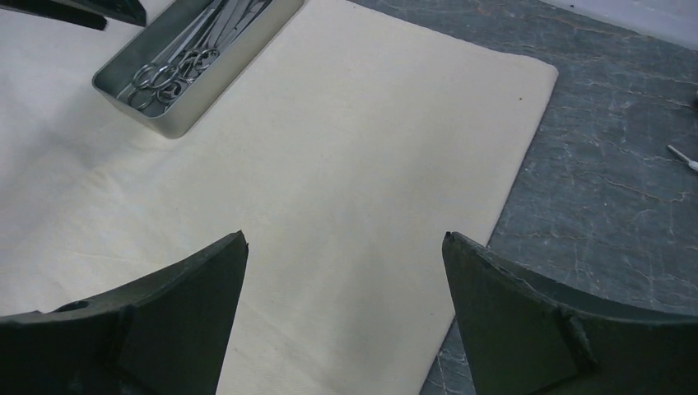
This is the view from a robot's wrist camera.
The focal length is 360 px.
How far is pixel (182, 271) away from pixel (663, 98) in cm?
37.0

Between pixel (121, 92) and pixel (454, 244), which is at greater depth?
pixel (121, 92)

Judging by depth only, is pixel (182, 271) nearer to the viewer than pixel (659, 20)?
Yes.

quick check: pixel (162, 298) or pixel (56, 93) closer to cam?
pixel (162, 298)

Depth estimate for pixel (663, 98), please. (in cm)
28.6

